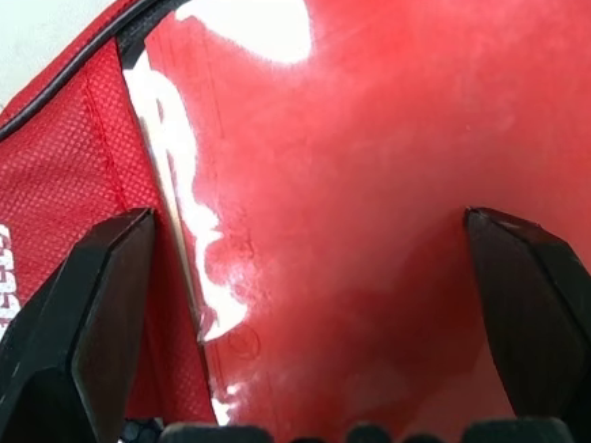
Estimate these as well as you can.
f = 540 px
**Question:** Estimate the distance from the camera to the ping-pong paddle near [383, 101].
**Answer:** 12.4 centimeters

**Question:** What's the camera's distance to pixel [303, 249]?
**Answer:** 12.2 centimeters

**Question:** Which one is deeper in the image, pixel [226, 33] or pixel [578, 364]?
**Answer:** pixel [226, 33]

**Question:** Tell me the distance from the viewpoint to pixel [507, 360].
**Answer:** 10.3 centimeters

